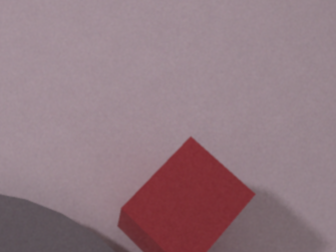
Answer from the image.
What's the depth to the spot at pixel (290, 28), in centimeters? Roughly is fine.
around 31 cm
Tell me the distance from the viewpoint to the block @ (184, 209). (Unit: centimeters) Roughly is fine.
around 21 cm
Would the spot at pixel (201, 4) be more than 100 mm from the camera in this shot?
yes
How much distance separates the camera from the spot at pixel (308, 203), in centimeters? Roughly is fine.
around 27 cm
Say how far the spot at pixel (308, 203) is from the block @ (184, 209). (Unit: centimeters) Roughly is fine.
around 10 cm
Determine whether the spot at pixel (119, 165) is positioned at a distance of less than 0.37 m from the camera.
yes
